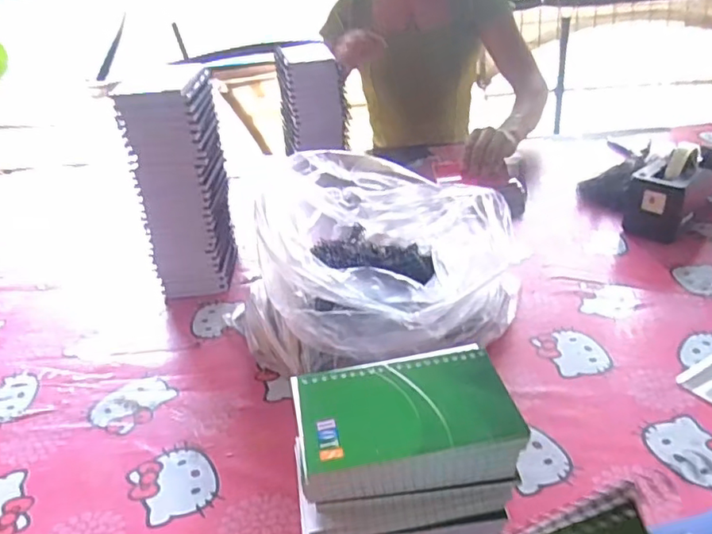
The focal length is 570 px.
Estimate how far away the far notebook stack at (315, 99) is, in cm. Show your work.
Edges: (307, 43), (319, 149)
True size: about 19.3 cm
Size in the image = sqrt((319 - 307)^2 + (149 - 43)^2) = 107 px
Distance from the camera = focal length * true size / size in the image = 570 * 19.3 / 107 = 102.8 cm
